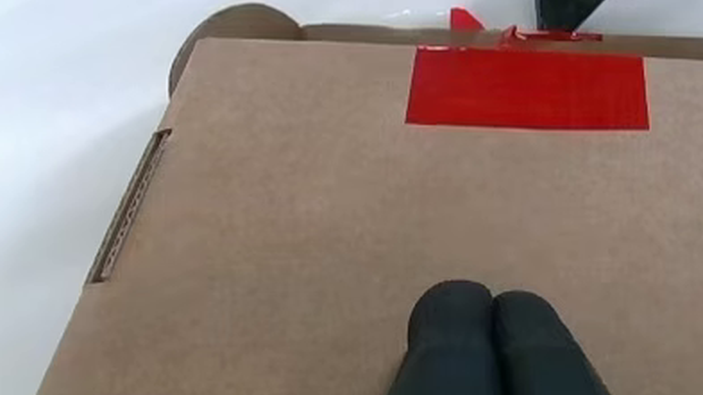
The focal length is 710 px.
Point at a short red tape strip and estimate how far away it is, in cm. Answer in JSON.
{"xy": [550, 90], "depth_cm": 13.5}
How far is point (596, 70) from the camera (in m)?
0.137
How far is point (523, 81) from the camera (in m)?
0.137
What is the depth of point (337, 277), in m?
0.114
